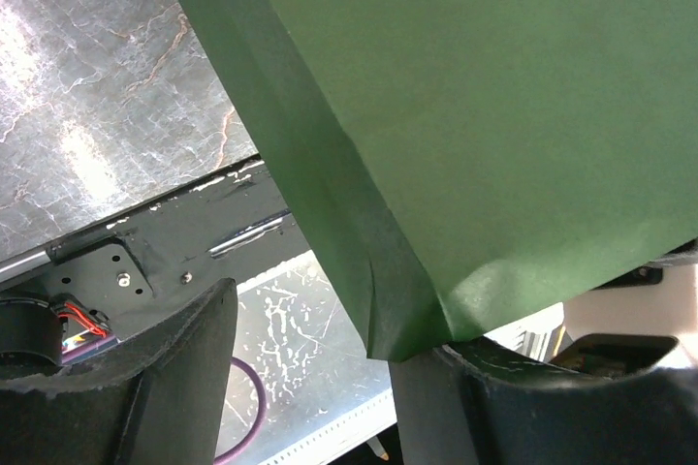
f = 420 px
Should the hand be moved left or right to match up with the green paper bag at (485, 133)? Right.
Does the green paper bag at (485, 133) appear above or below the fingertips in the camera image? Above.
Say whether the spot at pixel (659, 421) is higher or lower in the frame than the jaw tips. Lower.
